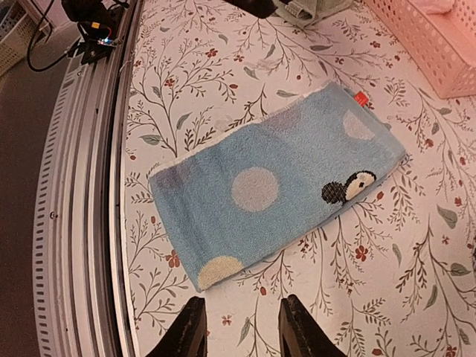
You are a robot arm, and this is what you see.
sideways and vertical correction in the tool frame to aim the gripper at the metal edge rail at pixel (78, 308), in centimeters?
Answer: left: 19.4 centimeters / down: 15.5 centimeters
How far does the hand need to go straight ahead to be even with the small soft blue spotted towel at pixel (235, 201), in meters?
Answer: about 0.151 meters
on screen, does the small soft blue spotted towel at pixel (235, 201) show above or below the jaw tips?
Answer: above
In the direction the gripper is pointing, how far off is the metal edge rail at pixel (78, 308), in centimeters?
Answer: about 8.3 centimeters
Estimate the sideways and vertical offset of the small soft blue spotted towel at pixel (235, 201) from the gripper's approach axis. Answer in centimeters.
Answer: left: 0.4 centimeters / down: 3.9 centimeters
